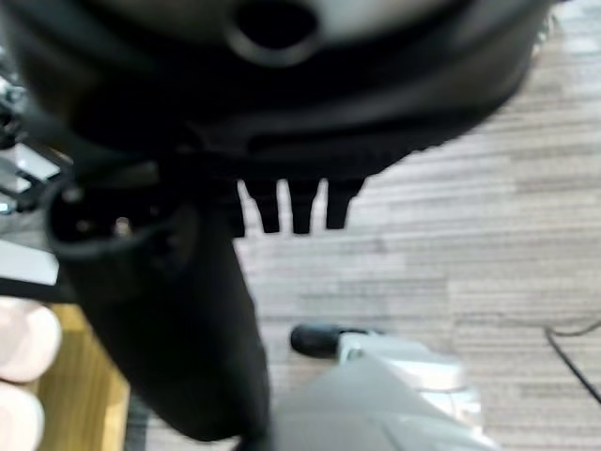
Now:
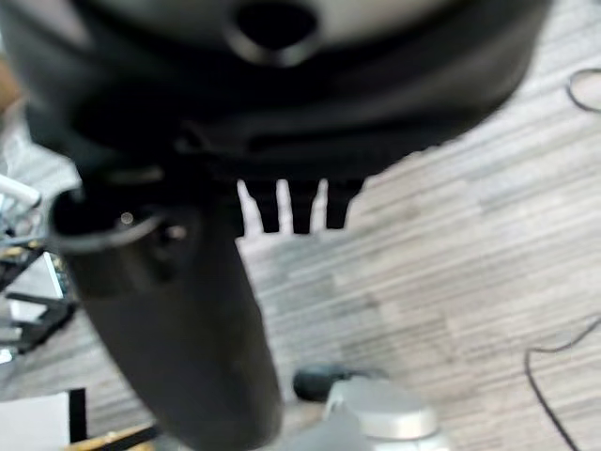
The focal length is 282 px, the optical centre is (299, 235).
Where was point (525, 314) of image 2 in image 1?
[524, 294]
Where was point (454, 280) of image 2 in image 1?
[468, 246]
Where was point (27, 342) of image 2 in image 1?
[25, 200]
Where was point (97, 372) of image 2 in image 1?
hidden
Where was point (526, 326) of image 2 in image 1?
[521, 305]
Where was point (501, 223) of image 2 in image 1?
[530, 206]
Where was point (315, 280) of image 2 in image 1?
hidden
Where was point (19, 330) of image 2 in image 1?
[20, 185]
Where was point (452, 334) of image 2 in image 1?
[449, 293]
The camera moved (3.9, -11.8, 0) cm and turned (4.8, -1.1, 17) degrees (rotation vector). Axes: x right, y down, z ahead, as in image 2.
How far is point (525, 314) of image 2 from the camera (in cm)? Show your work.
In image 1: (524, 294)
Lens distortion: small
Corrected for the turn = (524, 294) rotated by (-4.8, 1.1, -17) degrees = (547, 248)
Parallax in y = 248 - 314 = -66 px
Pixels from centre = 248 - 235 = 13 px
Depth = (focal length * move down - pixels from centre * move ahead) / parallax = (282 * (-11.8) - 13 * 0) / (-66) = (-3327.6 - 0) / (-66) = -3327.6 / (-66) = 50.4 cm
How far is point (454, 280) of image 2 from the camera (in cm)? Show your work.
In image 1: (468, 246)
Lens distortion: small
Corrected for the turn = (468, 246) rotated by (-4.8, 1.1, -17) degrees = (475, 218)
Parallax in y = 218 - 280 = -62 px
Pixels from centre = 218 - 235 = -17 px
Depth = (focal length * move down - pixels from centre * move ahead) / parallax = (282 * (-11.8) - (-17) * 0) / (-62) = (-3327.6 - 0) / (-62) = -3327.6 / (-62) = 53.7 cm
